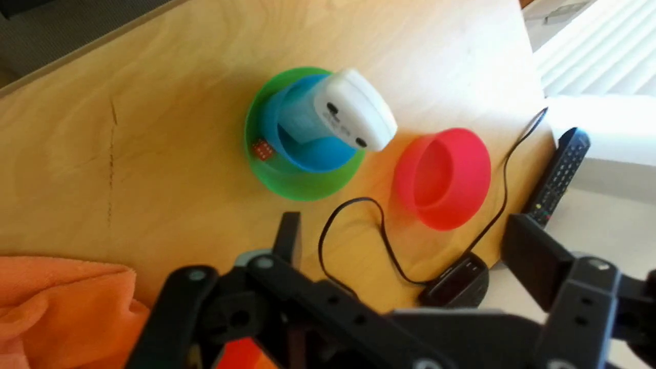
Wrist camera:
which one is more distant the die located at <263, 149> or the pink bowl located at <460, 179>
pink bowl

Estimate how far from the lens the surface at <365, 104> is. Answer in cm.
25

What is the distance between the pink bowl located at <460, 179> and the surface at <365, 104>, measured point to point in cm?
28

The surface at <92, 183> from the die located at <263, 149>, distance in cm?
14

distance from camera to the surface at <144, 143> in cm?
32

Which one is more in the foreground, the surface at <552, 68> or the surface at <137, 345>?
surface at <137, 345>

